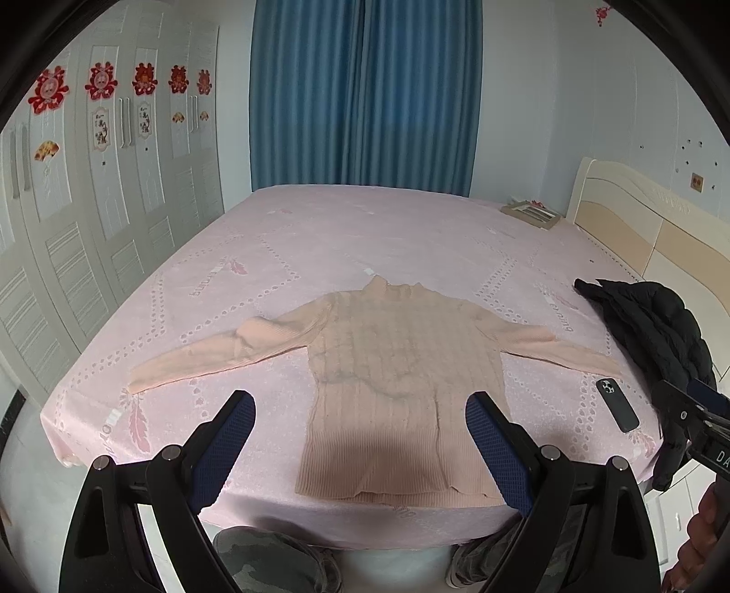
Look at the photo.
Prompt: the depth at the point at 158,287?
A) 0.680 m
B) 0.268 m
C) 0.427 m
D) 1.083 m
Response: A) 0.680 m

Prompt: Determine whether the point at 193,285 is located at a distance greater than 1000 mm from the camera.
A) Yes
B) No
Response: B) No

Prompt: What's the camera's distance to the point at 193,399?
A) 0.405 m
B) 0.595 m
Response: A) 0.405 m

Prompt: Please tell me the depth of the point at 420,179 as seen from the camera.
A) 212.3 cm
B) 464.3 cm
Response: A) 212.3 cm

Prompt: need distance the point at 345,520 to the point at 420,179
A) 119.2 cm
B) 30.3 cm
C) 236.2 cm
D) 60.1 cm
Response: C) 236.2 cm

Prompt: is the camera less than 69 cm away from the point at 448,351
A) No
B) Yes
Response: B) Yes

